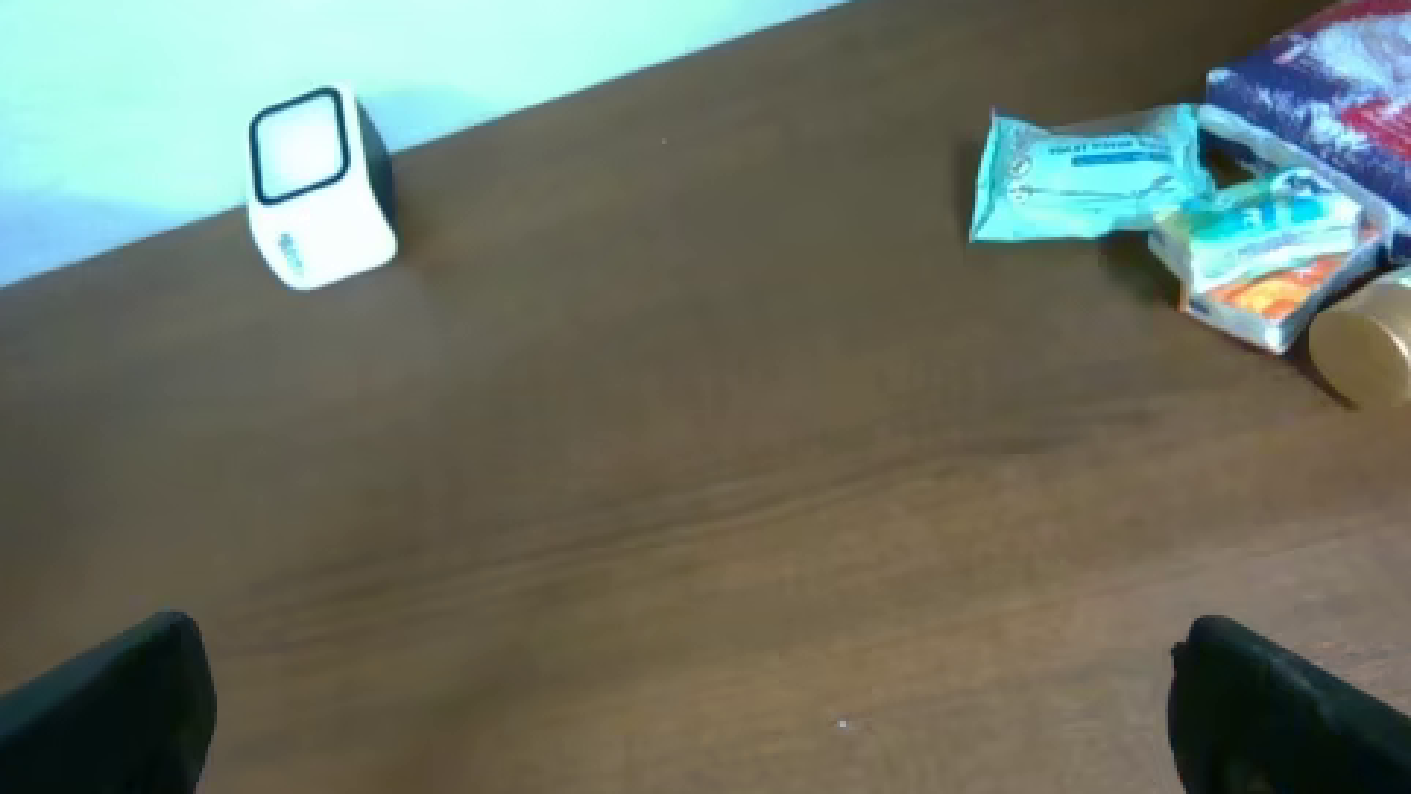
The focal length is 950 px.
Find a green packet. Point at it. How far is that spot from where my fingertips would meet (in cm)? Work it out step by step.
Where the fingertips would meet: pixel (674, 671), depth ≈ 9.5 cm
Green packet: pixel (1078, 180), depth ≈ 49.9 cm
Forward = object depth − fingertip depth = 49.9 − 9.5 = 40.4 cm
Right of the fingertips ≈ 21.2 cm
Down from the fingertips ≈ -11.0 cm
Distance = √(forward² + right² + down²) = √(40.4² + 21.2² + (-11.0)²) = 46.9 cm
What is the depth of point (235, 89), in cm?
71.9
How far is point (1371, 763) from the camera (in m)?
0.067
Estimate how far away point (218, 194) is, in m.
0.781
